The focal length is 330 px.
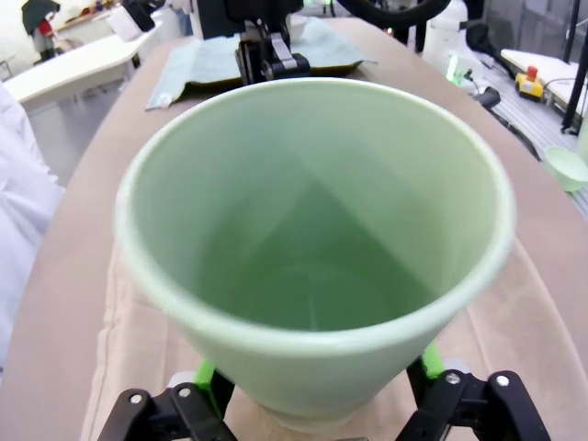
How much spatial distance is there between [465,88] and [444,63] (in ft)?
0.286

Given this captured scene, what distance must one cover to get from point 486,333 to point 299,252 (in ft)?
0.481

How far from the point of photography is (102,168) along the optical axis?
374 mm

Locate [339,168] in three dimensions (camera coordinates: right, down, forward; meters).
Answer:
(0.017, -0.022, 0.123)

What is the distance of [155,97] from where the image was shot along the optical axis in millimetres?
503

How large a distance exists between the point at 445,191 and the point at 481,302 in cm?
15.4

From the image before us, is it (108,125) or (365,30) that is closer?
(108,125)

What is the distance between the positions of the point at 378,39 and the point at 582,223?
0.616 metres

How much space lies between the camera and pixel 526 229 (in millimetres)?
265

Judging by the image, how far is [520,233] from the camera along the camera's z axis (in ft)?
0.859

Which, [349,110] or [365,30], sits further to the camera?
[365,30]

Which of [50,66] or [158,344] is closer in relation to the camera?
[158,344]

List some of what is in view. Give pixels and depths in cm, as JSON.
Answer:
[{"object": "green tumbler", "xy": [311, 258], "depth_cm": 15.1}]

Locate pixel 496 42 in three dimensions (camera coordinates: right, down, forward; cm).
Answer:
(213.2, -193.1, 268.1)

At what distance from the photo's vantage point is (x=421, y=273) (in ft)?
0.386

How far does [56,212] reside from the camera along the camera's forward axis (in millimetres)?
321

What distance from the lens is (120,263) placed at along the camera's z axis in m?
0.266

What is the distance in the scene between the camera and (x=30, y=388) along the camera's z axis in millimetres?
180
